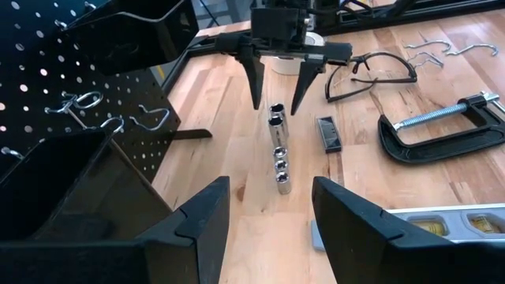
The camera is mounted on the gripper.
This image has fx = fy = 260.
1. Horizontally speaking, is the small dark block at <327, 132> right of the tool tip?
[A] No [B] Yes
B
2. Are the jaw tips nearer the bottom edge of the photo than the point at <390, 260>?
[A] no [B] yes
A
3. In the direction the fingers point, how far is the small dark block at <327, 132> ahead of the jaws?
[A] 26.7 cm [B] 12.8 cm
A
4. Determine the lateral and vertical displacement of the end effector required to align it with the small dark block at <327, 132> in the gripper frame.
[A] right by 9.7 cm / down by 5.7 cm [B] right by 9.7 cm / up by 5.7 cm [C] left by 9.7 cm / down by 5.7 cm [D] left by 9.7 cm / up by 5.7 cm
A
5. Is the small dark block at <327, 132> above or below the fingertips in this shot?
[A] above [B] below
A
